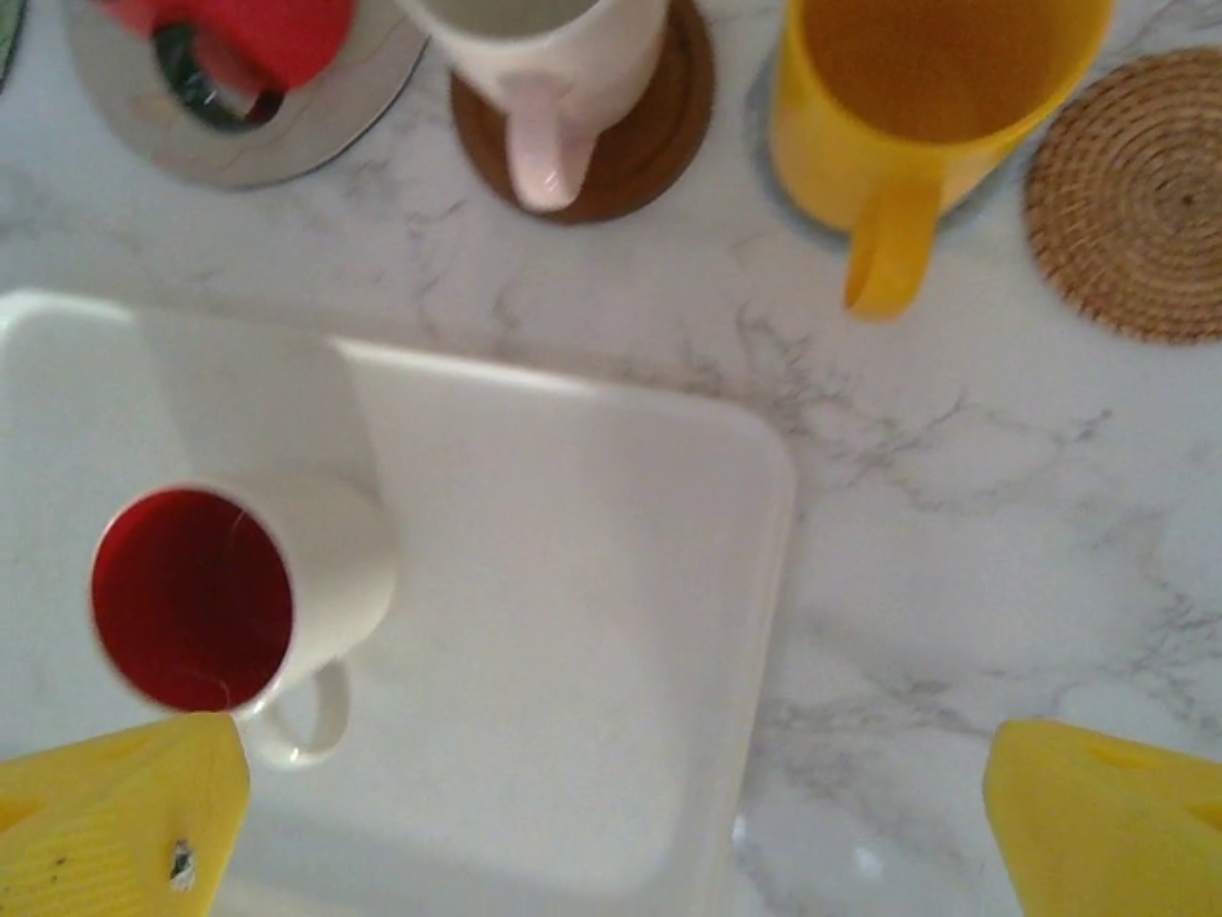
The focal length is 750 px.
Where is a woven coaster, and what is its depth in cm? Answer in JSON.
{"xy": [1131, 191], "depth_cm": 27.9}
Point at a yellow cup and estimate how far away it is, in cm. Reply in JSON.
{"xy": [930, 100], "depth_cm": 28.5}
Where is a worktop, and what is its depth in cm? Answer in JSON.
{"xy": [955, 497], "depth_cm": 29.6}
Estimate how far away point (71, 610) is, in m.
0.354
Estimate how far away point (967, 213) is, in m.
0.287
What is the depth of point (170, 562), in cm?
29.3
